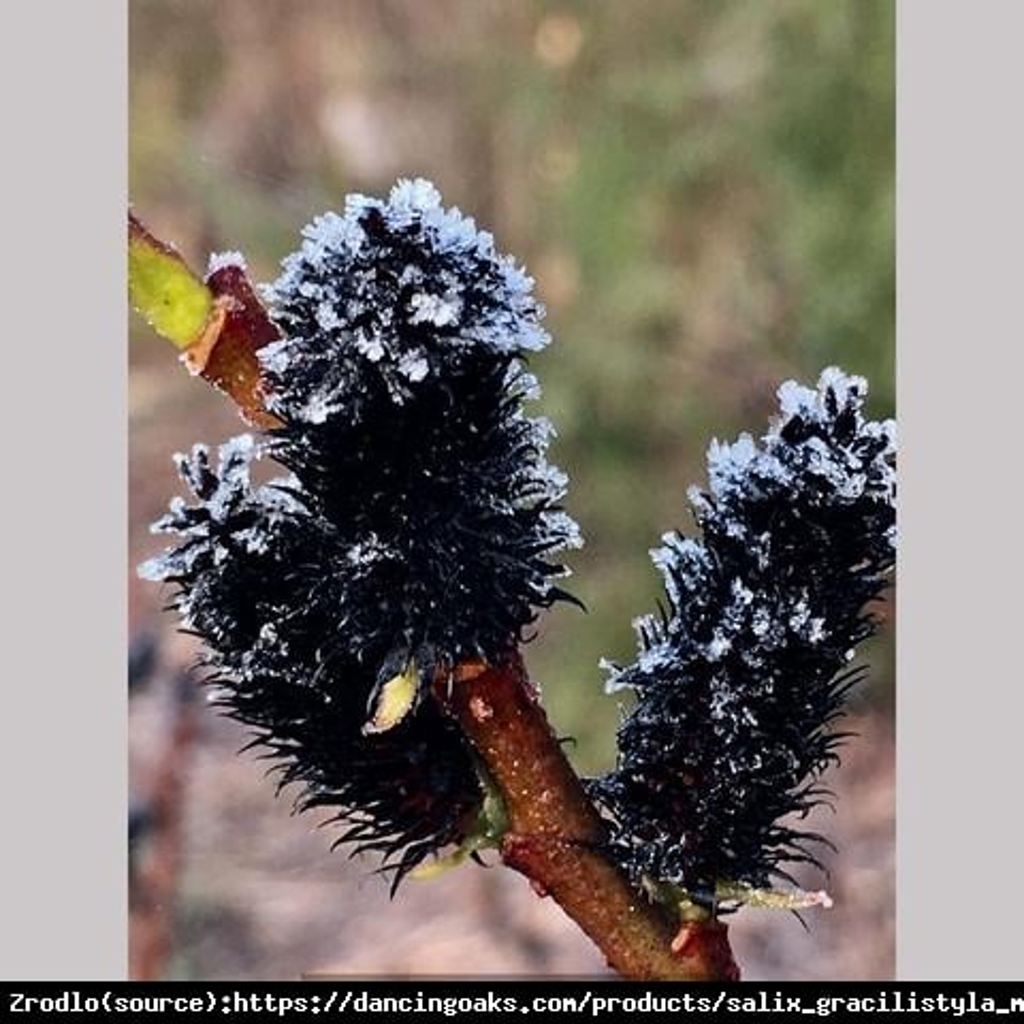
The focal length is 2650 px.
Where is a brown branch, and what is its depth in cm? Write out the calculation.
Position in the image: (483, 705)
Edges: (131, 218), (675, 980)
Size in the image = sqrt((675 - 131)^2 + (980 - 218)^2) = 936 px
Actual size: about 4.8 cm
Distance = focal length * actual size / size in the image = 2650 * 4.8 / 936 = 13.6 cm
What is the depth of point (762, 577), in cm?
13.5
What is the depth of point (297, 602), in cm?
13.1
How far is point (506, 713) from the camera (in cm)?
13.3
